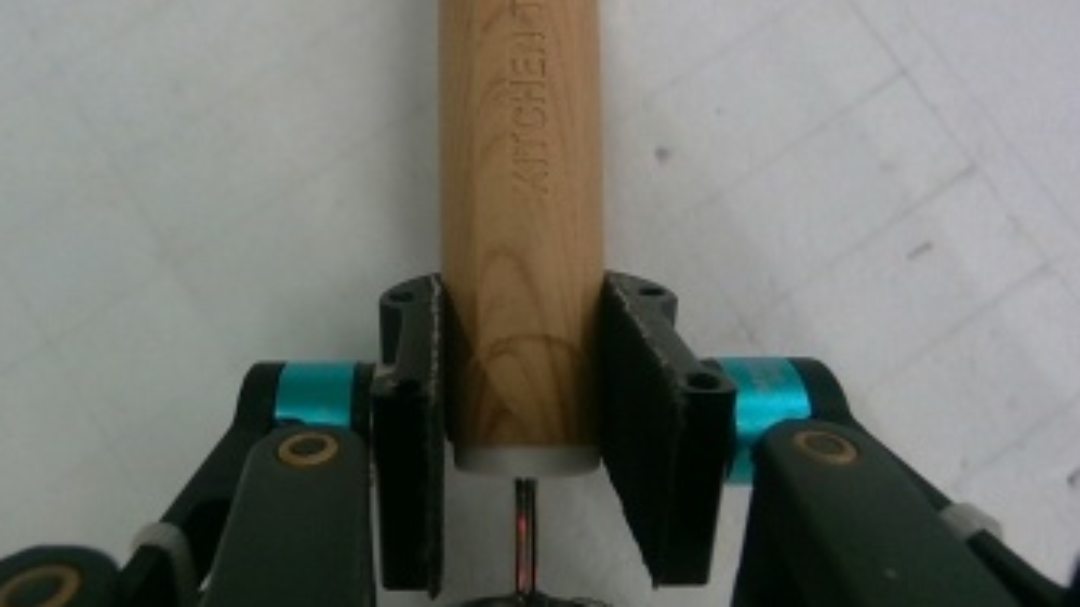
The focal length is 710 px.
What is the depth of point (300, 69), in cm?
11.8
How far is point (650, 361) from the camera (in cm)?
7.3
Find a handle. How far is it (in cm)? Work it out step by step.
Location: (517, 27)
Endpoints: (442, 198), (601, 198)
Size in the image = 601 − 442 = 159 px
Real size ≈ 2.0 cm
Depth = focal length × real size / size in the image = 710 × 2.0 / 159 = 8.9 cm
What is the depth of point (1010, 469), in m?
0.112
